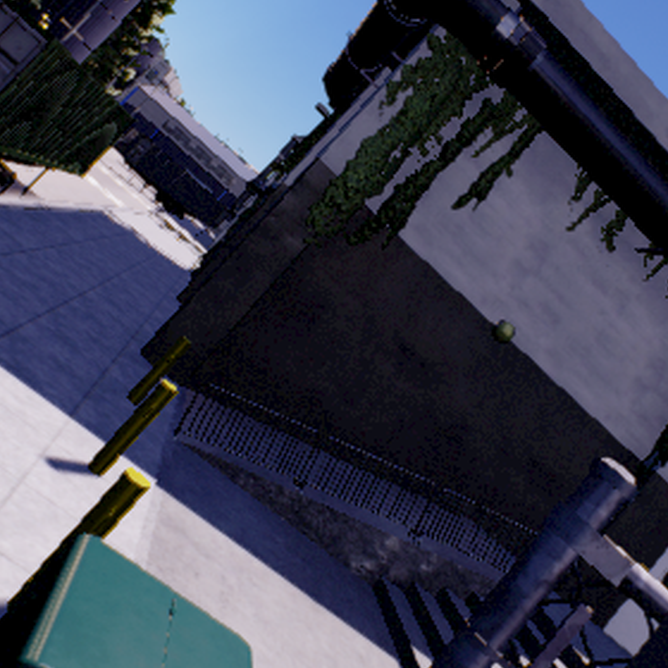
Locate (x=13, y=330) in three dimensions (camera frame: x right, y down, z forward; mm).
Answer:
(-4137, -75, 10694)

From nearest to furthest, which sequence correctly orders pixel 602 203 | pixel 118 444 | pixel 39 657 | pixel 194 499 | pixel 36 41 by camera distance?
pixel 39 657 → pixel 118 444 → pixel 194 499 → pixel 36 41 → pixel 602 203

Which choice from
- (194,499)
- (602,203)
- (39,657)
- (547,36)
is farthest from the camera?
(602,203)

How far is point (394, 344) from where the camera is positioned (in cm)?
1576

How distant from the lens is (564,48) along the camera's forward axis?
14.6 metres

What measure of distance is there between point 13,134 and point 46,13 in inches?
1922

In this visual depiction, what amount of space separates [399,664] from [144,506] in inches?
167

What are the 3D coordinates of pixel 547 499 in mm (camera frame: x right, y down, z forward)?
(4838, 3687, 16733)

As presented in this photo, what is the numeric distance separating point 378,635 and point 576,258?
9064 millimetres

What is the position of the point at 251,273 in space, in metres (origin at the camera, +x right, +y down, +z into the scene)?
(-1.46, -1.17, 14.68)

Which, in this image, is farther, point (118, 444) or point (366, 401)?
point (366, 401)

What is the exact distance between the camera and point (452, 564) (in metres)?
12.8

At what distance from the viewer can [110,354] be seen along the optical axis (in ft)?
43.4

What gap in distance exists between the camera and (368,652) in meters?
9.95

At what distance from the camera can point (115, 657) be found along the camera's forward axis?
3.83m

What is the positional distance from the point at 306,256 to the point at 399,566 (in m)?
6.17

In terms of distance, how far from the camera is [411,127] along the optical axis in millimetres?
14518

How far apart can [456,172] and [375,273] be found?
8.72 ft

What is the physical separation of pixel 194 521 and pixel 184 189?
6095cm

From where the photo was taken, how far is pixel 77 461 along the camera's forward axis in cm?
852

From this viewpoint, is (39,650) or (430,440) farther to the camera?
(430,440)

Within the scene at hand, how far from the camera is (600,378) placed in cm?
1646

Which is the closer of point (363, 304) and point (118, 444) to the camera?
point (118, 444)
